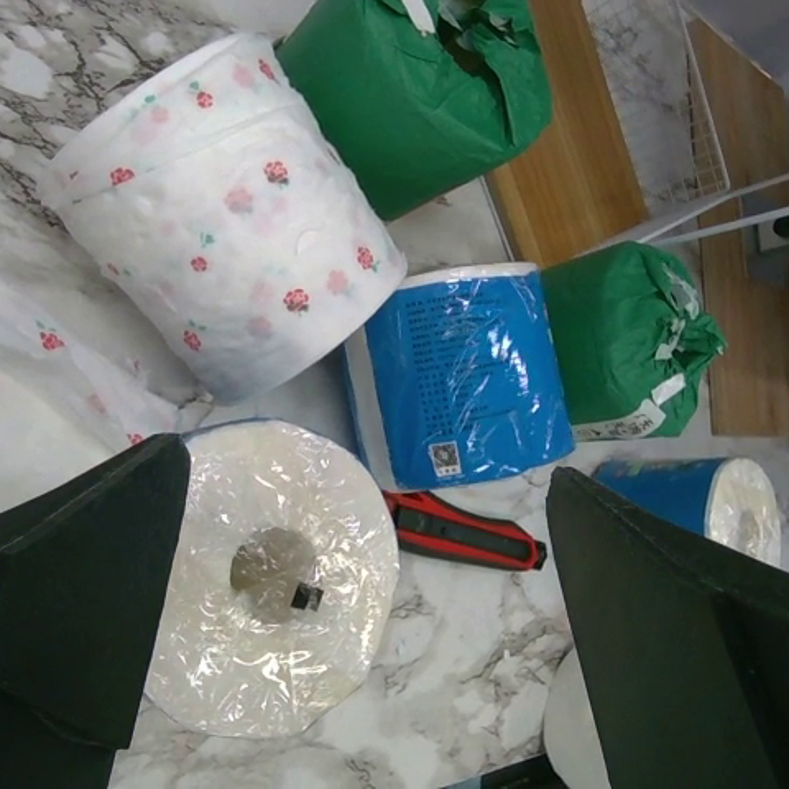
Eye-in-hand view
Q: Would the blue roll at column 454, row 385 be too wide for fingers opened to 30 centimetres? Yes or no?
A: No.
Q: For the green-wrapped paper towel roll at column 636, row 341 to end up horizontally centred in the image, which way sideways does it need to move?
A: Left.
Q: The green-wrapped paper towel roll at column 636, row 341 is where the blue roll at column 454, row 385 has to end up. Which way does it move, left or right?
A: Right.
